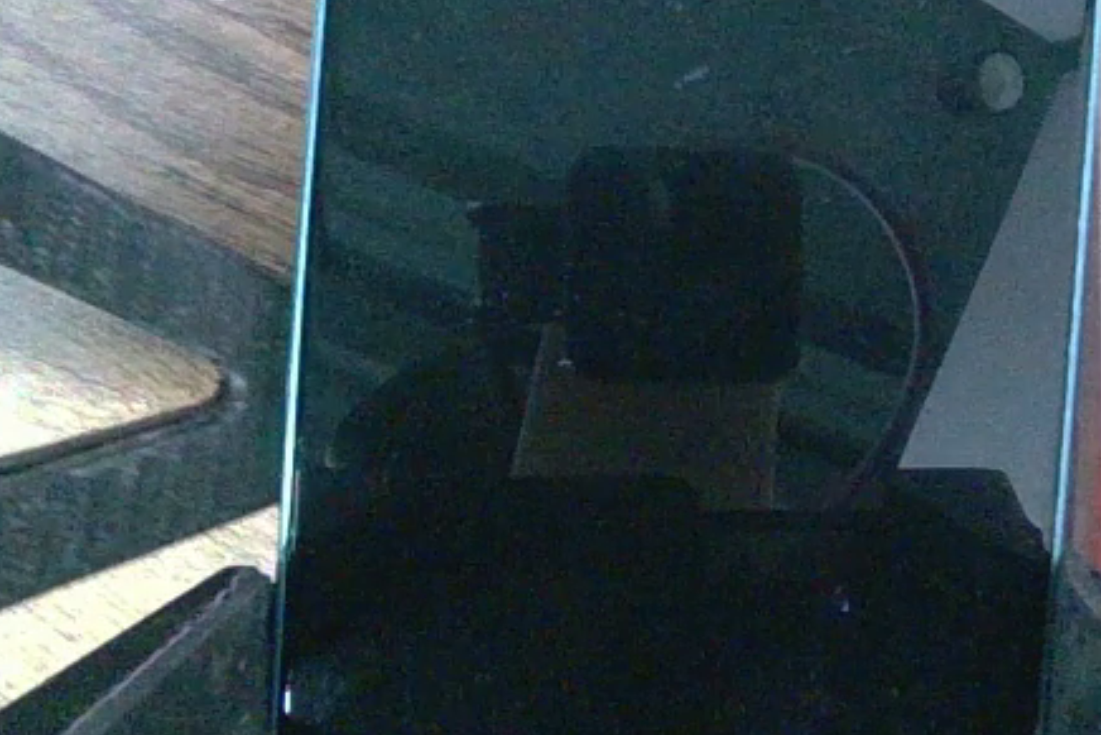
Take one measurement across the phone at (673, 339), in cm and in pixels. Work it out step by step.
Actual span ≈ 7.2 cm
Opposite edges: (297, 316), (1071, 365)
Apparent span = √((1071 − 297)² + (365 − 316)²) = 776 px
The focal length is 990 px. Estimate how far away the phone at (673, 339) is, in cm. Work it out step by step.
Depth = focal length × actual span ÷ apparent span = 990 × 7.2 ÷ 776 = 9.2 cm
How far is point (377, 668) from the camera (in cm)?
8.9
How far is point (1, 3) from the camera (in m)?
0.15
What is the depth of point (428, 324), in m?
0.09
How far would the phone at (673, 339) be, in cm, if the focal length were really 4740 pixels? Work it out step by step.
Depth = focal length × actual span ÷ apparent span = 4740 × 7.2 ÷ 776 = 44.0 cm
